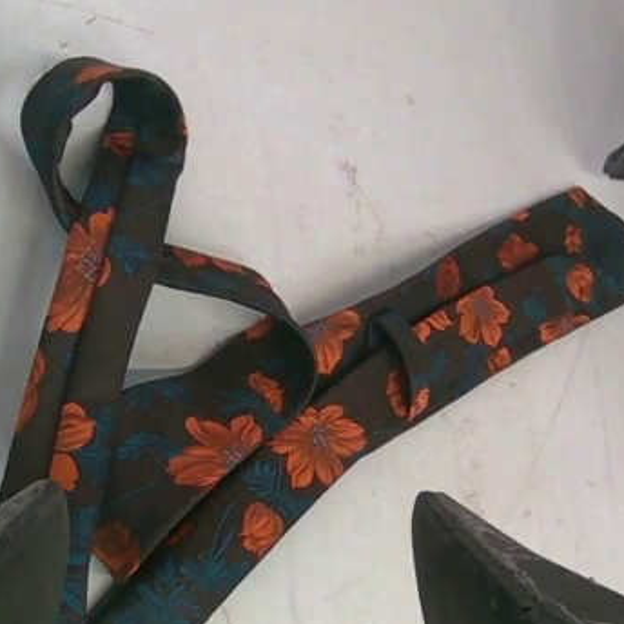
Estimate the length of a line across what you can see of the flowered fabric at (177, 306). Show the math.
Actual span: about 18.1 cm
Edges: (22, 125), (330, 485)
Apparent span = sqrt((330 - 22)^2 + (485 - 125)^2) = 474 px
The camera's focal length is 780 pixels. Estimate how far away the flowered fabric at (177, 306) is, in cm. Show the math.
Depth = focal length * actual span / apparent span = 780 * 18.1 / 474 = 29.8 cm
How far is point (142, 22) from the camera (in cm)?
33.6
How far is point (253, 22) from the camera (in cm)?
37.0
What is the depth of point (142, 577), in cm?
28.0
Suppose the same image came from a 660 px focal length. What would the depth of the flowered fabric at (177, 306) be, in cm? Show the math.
Depth = focal length * actual span / apparent span = 660 * 18.1 / 474 = 25.2 cm
